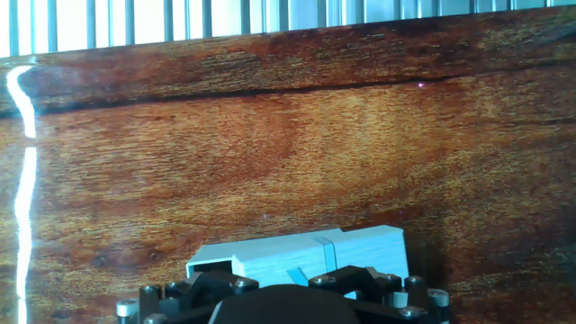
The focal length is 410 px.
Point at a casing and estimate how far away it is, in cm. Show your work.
Location: (310, 254)
Edge pixels: (185, 266), (405, 250)
Span in the image = √((405 - 185)² + (266 - 250)²) = 221 px
Physical span ≈ 19.1 cm
Depth = focal length · physical span / span in the image = 410 · 19.1 / 221 = 35.4 cm
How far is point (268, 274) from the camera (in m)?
0.33
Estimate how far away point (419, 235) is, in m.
0.43
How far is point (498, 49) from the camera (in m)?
0.43
